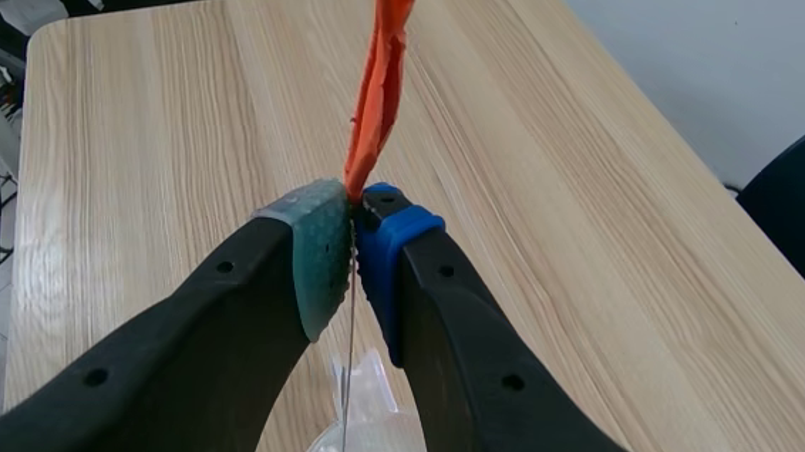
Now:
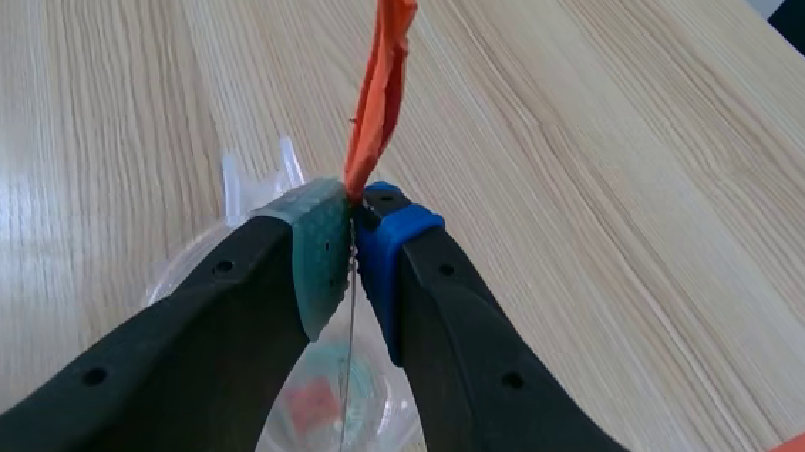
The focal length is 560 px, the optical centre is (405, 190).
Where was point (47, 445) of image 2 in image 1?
on the gripper
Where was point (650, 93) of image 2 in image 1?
[641, 273]
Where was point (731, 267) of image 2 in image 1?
[700, 431]
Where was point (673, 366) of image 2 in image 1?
out of view
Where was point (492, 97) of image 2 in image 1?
[515, 278]
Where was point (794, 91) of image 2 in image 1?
[758, 271]
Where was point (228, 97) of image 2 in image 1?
hidden
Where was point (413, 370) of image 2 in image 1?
on the gripper
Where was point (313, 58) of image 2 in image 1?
hidden
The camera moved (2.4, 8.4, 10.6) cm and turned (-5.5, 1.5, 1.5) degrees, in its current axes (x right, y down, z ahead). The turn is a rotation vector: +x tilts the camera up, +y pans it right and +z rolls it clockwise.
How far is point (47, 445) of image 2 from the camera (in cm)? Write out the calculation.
Match in image 1: it moves with the camera, so can't triangulate
Depth by eye ~ 5.3 cm
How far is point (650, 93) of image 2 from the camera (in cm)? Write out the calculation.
Match in image 1: (641, 273)
Lens distortion: small
With the camera's turn undone = (641, 273) rotated by (5.5, -1.5, -1.5) degrees = (623, 212)
Disparity in y = 212 - 93 = 119 px
Pixels from centre = 212 - 190 = 22 px
Depth = (focal length * move down - pixels from centre * move ahead) / disparity = (560 * 8.4 - 22 * 10.6) / 119 = (4704 - 233.2) / 119 = 4470.8 / 119 = 37.6 cm
